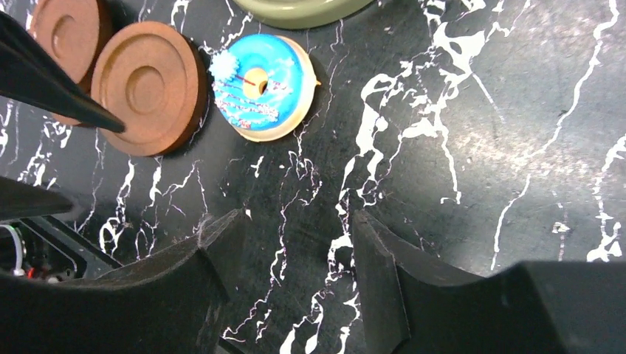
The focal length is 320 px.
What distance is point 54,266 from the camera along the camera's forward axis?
1.066 feet

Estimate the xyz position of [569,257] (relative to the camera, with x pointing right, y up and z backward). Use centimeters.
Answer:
(12.8, -3.9, -15.9)

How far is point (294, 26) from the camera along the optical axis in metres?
0.218

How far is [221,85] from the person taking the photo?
206 millimetres

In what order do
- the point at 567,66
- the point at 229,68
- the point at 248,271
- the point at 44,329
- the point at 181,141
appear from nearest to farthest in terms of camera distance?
the point at 44,329, the point at 567,66, the point at 229,68, the point at 248,271, the point at 181,141

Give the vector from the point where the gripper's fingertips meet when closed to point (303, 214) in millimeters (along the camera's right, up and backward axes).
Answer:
(1, -5, -68)

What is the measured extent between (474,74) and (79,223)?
363mm

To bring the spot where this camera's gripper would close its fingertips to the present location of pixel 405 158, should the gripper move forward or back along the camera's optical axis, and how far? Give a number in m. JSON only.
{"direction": "forward", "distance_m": 0.042}

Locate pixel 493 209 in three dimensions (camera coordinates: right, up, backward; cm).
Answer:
(9.8, -1.6, -17.2)

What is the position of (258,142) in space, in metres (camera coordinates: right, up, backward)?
(-0.040, 0.027, -0.233)

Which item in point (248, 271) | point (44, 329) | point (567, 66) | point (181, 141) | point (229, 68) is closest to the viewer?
point (44, 329)

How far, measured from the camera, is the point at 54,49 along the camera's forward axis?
302 mm

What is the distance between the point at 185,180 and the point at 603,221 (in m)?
0.267

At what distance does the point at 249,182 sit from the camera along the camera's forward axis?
0.235 metres

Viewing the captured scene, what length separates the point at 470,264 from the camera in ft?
0.578

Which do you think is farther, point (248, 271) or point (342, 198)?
point (248, 271)

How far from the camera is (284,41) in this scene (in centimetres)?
19.8

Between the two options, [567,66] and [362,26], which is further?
[362,26]

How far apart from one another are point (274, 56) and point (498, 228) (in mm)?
161

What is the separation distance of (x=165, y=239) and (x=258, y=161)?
110mm

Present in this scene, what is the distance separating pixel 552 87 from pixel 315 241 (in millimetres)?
159

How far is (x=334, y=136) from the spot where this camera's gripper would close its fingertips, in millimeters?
79

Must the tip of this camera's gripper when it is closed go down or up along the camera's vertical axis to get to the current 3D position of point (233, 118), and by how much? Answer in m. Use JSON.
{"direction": "up", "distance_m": 0.057}

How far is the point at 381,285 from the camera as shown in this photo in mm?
82

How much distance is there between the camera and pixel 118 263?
0.291 metres

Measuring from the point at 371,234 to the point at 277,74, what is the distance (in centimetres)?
12.3
